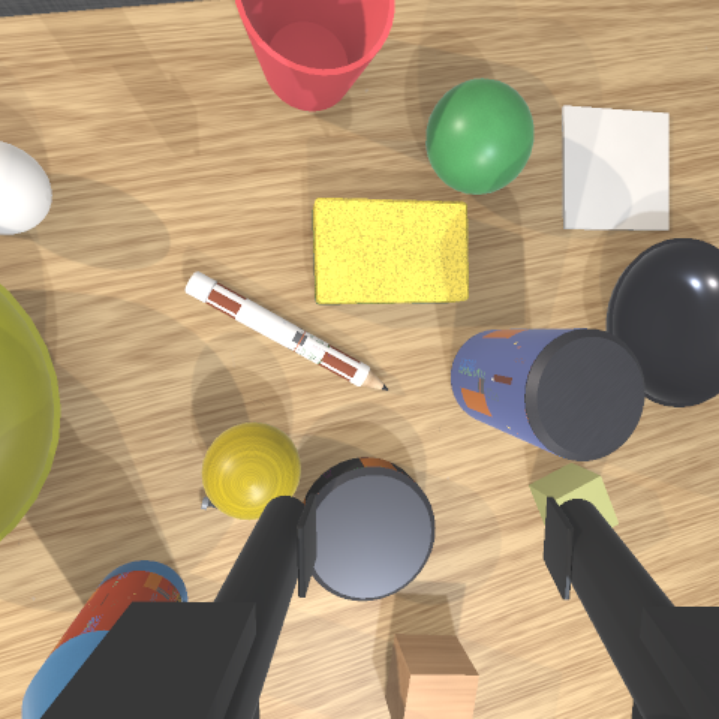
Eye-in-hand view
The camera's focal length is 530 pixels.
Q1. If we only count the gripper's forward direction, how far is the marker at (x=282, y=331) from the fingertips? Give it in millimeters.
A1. 176 millimeters

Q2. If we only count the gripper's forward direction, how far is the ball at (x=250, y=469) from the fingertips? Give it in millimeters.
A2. 123 millimeters

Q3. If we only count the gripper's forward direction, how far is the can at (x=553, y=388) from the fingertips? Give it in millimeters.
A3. 97 millimeters

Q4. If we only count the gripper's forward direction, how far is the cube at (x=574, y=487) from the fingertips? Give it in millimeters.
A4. 186 millimeters

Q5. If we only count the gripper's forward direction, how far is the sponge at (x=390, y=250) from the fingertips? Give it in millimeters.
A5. 182 millimeters

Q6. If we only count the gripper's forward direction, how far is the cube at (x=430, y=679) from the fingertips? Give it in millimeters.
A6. 138 millimeters

